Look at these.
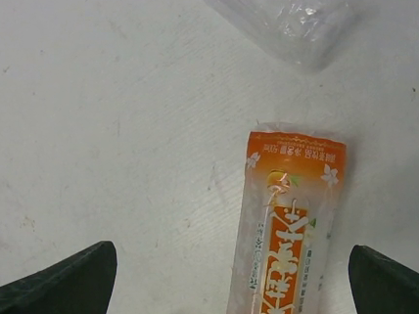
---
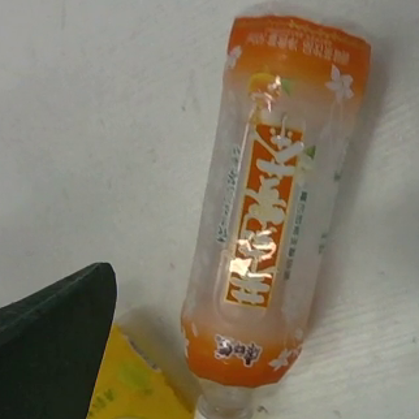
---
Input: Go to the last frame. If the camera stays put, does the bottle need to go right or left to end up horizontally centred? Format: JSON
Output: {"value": "left"}
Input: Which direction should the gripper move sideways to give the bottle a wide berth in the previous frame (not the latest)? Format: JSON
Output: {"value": "left"}
